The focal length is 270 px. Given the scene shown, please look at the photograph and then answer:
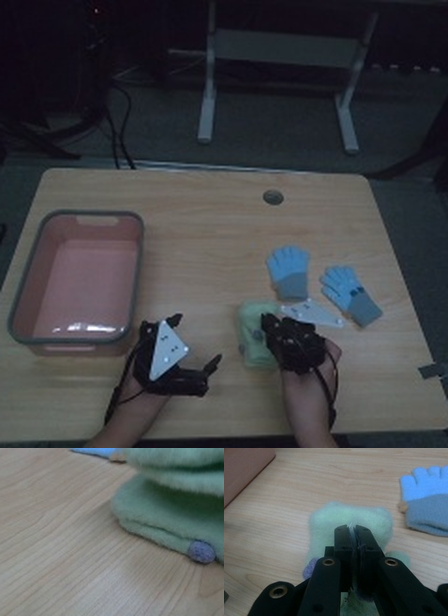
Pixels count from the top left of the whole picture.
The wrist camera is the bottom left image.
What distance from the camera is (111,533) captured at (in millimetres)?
196

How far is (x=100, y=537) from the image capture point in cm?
19.3

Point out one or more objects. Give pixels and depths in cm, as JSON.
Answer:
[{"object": "green glove", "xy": [204, 519], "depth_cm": 17.5}]

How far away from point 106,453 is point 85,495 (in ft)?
0.235

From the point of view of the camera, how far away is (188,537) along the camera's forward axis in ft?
0.567

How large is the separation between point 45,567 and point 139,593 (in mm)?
62

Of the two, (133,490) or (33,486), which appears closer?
(133,490)

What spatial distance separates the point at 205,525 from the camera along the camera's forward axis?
0.172 metres

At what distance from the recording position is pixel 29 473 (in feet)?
0.891

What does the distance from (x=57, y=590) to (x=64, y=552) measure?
3.1cm

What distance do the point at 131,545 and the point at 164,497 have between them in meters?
0.039

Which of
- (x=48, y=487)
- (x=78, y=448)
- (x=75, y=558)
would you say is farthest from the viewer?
(x=78, y=448)

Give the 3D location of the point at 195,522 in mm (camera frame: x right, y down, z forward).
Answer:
(52, -6, 174)

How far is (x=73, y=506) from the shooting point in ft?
0.736

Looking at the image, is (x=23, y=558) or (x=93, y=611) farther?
(x=23, y=558)

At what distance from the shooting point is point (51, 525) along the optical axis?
20.5cm

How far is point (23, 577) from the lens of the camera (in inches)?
6.52

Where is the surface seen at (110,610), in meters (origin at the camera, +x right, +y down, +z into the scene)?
(-0.001, 0.042, 0.147)
